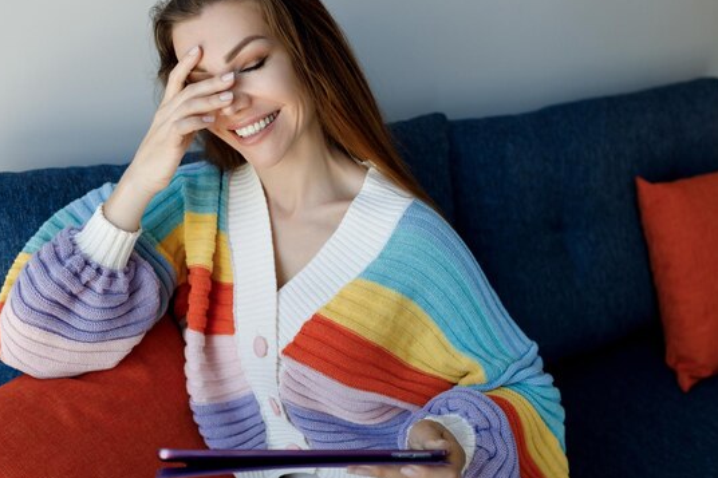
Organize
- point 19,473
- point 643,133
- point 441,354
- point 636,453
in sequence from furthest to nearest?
1. point 643,133
2. point 636,453
3. point 441,354
4. point 19,473

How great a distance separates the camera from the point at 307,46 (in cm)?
118

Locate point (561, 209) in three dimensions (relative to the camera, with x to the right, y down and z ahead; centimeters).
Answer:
(44, -6, 187)

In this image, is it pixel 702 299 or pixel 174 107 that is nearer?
pixel 174 107

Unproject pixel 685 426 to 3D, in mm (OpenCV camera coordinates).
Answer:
(650, 374, 1699)

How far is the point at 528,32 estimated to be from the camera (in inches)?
81.4

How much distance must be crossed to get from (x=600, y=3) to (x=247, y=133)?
135cm

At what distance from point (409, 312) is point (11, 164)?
0.81 meters

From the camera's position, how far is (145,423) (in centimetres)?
115

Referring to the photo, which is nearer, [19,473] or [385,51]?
[19,473]

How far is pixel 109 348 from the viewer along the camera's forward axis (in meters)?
1.16

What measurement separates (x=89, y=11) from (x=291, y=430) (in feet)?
2.71

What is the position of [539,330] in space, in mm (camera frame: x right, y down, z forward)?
(381, 193, 1799)

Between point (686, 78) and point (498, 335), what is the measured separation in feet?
5.16

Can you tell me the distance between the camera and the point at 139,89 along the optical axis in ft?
5.23

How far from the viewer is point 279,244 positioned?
1.29 meters

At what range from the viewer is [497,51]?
6.67ft

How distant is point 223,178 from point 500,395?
1.78 feet

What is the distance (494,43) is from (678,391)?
89 cm

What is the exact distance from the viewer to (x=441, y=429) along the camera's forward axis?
100 cm

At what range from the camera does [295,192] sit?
1291 millimetres

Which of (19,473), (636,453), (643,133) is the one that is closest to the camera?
(19,473)

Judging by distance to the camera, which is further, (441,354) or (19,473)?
(441,354)
